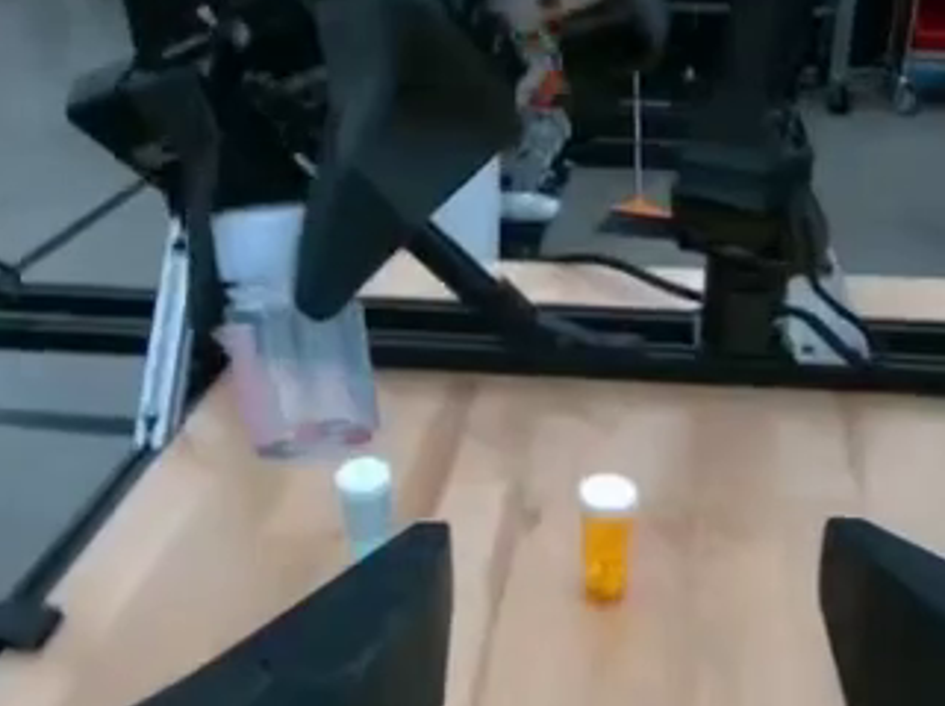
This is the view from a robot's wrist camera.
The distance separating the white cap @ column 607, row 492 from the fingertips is 34.1 centimetres.
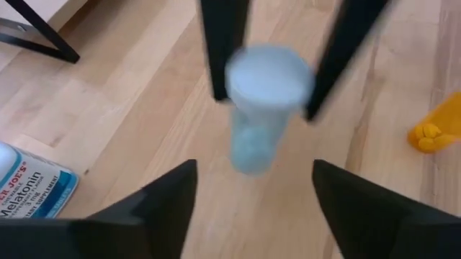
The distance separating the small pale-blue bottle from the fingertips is 5.3 centimetres.
